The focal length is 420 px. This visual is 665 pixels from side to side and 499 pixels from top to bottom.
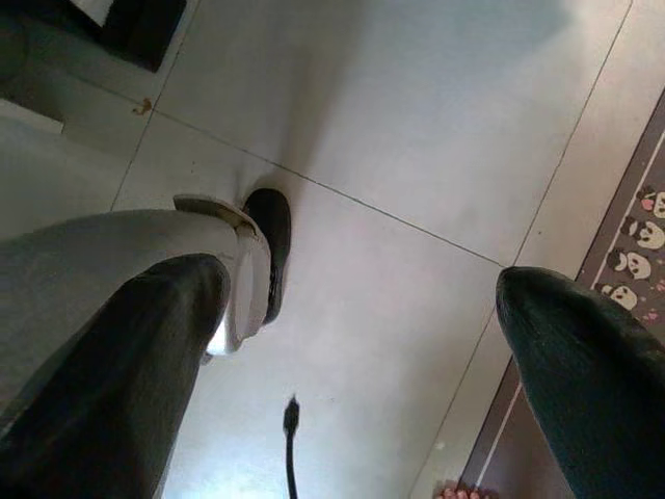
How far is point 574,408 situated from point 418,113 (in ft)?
1.92

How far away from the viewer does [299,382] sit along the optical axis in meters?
0.63

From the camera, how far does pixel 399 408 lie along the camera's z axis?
0.63 m

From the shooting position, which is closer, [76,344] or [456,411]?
[76,344]

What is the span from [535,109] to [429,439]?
0.52 metres

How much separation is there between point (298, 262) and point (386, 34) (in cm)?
34.8

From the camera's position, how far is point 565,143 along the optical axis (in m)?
0.62

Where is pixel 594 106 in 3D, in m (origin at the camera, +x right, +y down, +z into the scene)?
(0.388, -0.204, 0.619)

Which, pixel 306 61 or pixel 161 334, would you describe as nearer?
pixel 161 334

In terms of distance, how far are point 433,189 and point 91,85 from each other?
1.657 feet

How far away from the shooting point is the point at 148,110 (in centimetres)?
59.2

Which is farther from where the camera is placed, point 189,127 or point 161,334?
point 189,127

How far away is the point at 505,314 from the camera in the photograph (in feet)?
0.32

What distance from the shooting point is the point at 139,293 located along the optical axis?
0.07 m

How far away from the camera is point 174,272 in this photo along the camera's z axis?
8.3cm

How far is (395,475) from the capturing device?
642 millimetres

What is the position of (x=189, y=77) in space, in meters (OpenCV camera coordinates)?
(-0.200, -0.235, 0.590)

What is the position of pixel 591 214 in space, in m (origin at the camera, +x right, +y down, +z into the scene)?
(0.386, -0.045, 0.623)

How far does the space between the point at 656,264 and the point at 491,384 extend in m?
0.30

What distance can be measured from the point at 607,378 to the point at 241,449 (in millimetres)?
661

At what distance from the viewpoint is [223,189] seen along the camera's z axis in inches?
23.87
